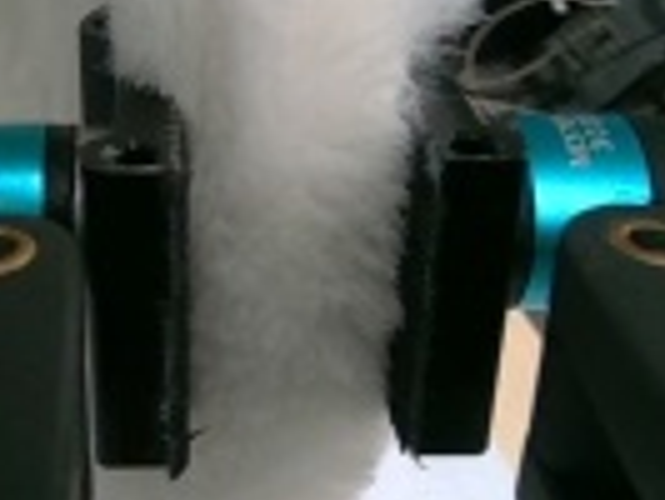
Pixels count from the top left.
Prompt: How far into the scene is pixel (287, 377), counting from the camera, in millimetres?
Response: Roughly 101 mm

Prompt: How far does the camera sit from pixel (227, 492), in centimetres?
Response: Roughly 10.8 cm

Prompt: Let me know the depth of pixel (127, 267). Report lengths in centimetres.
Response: Roughly 8.9 cm

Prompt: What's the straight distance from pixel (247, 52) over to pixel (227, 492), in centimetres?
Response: Roughly 4.3 cm

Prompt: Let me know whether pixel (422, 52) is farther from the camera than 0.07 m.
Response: Yes

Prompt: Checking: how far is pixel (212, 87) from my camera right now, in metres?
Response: Roughly 0.093 m

